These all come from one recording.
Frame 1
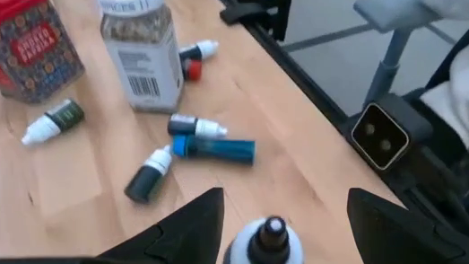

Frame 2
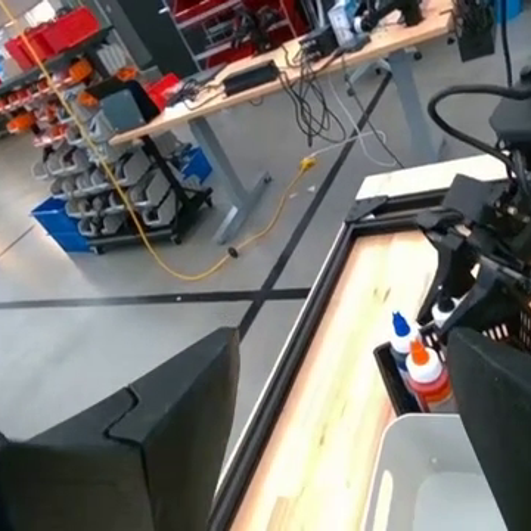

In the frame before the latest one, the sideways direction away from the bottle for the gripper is right.
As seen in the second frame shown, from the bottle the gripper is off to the left.
